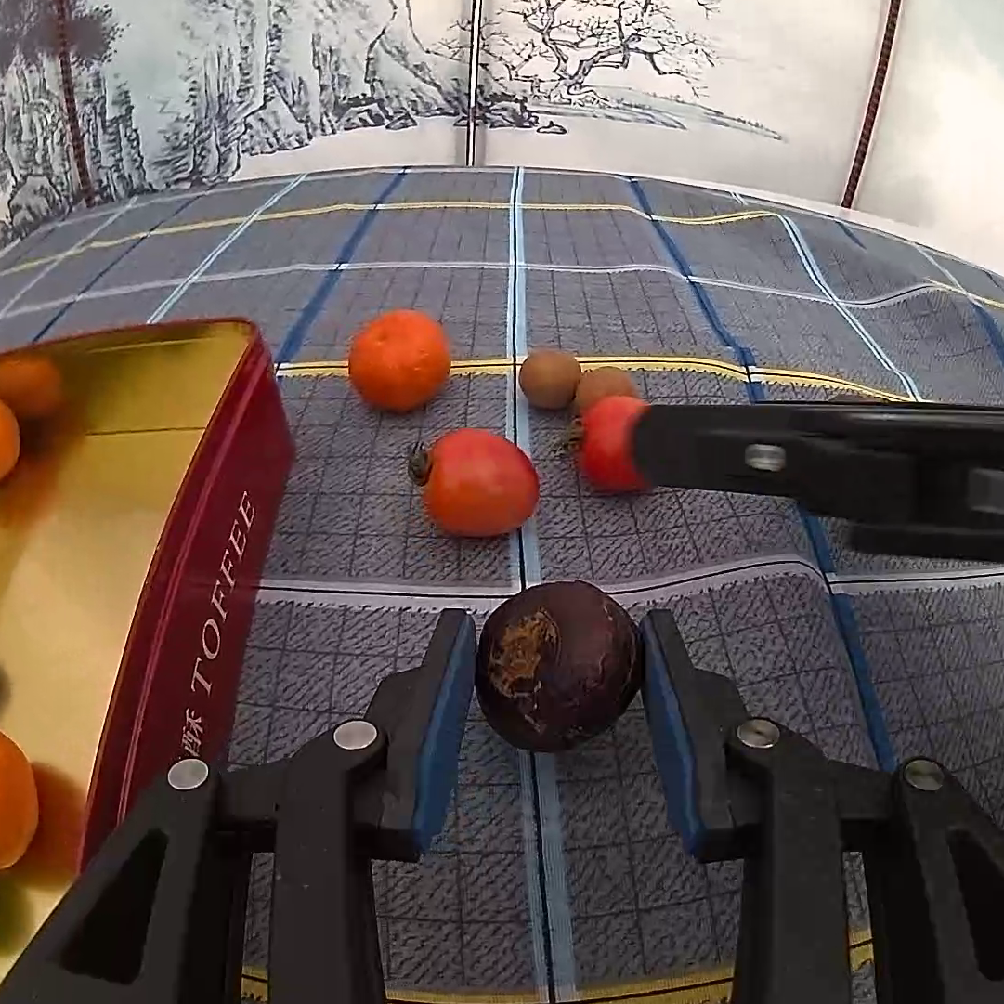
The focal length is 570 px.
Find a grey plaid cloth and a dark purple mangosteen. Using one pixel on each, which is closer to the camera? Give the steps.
Grey plaid cloth: pixel (654, 295), depth ≈ 29.5 cm
Dark purple mangosteen: pixel (559, 678), depth ≈ 10.7 cm
Depths: 10.7 < 29.5
Answer: dark purple mangosteen
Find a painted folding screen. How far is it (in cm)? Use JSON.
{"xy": [562, 35], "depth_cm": 48.9}
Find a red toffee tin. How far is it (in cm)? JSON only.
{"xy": [190, 593], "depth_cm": 10.7}
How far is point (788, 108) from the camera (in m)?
0.55
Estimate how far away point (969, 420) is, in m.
0.06
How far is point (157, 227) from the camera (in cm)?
36.6
